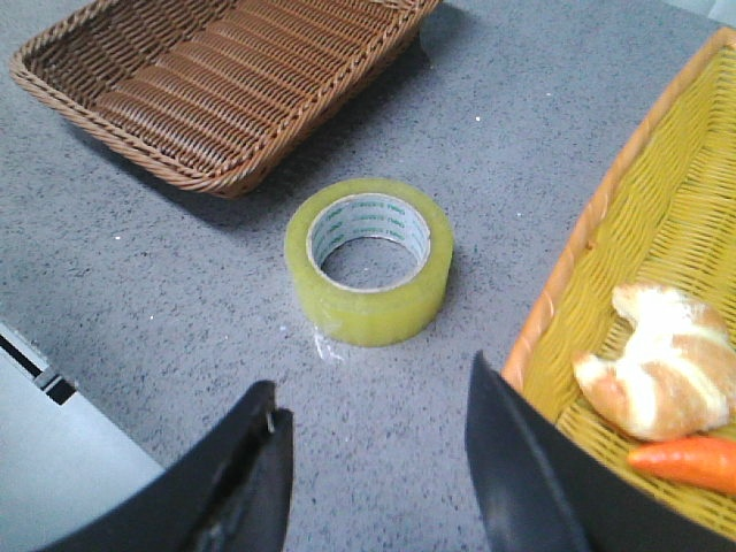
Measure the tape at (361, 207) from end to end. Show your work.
True size ≈ 11.7 cm
Opposite edges: (368, 178), (368, 345)
Size in the image = 345 - 178 = 167 px
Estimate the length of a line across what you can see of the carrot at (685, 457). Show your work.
True size ≈ 2.3 cm
Opposite edges: (680, 480), (690, 437)
Size in the image = sqrt((690 - 680)^2 + (480 - 437)^2) = 44 px
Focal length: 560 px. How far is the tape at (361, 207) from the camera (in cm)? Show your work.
Distance = focal length * true size / size in the image = 560 * 11.7 / 167 = 39.2 cm
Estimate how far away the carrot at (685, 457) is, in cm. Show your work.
Distance = focal length * true size / size in the image = 560 * 2.3 / 44 = 29.3 cm
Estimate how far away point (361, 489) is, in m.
0.330
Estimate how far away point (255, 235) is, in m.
0.435
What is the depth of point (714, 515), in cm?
30.2
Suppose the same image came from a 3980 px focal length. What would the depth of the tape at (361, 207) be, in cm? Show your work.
Distance = focal length * true size / size in the image = 3980 * 11.7 / 167 = 278.8 cm
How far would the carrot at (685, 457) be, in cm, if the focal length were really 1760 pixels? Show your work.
Distance = focal length * true size / size in the image = 1760 * 2.3 / 44 = 92.0 cm
